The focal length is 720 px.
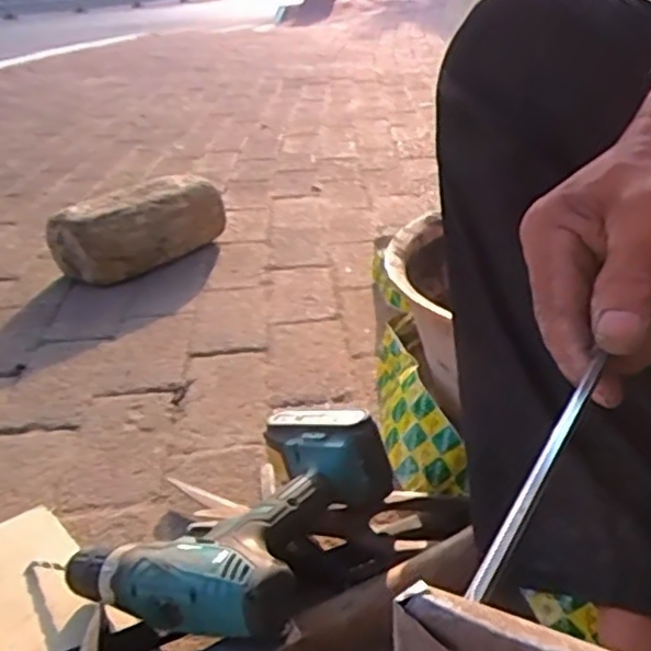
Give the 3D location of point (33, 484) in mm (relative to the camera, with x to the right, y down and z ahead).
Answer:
(-277, 151, 689)

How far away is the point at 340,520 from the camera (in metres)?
0.564

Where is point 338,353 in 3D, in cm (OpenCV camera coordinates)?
(1.6, 3.4, 87.8)

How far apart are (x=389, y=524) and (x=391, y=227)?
0.748m

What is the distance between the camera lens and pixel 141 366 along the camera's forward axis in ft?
2.825

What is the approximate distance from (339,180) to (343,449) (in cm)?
105.9

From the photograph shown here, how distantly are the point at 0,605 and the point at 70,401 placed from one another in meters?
0.301

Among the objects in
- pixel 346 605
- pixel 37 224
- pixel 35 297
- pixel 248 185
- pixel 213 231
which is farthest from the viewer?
pixel 248 185

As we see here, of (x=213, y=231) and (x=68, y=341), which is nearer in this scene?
(x=68, y=341)

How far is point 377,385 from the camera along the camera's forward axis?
0.797 metres

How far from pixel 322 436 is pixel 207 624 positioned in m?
0.169

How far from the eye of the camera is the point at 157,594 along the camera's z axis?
46.0 centimetres

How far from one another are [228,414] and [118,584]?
0.988 feet

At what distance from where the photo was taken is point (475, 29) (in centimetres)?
47.6

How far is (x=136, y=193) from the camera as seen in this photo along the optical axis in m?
1.160

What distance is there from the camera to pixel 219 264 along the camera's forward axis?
1.138m

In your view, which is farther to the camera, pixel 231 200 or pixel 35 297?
pixel 231 200

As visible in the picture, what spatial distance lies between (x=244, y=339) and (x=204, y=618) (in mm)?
505

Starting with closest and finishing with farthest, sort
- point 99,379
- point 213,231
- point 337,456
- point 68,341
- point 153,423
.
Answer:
point 337,456 → point 153,423 → point 99,379 → point 68,341 → point 213,231

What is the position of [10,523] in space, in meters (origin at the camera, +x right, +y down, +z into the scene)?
(-0.273, 0.171, 0.629)

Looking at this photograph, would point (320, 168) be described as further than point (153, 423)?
Yes

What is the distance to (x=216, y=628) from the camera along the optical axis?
44.8 cm

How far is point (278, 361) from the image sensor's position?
87.4cm
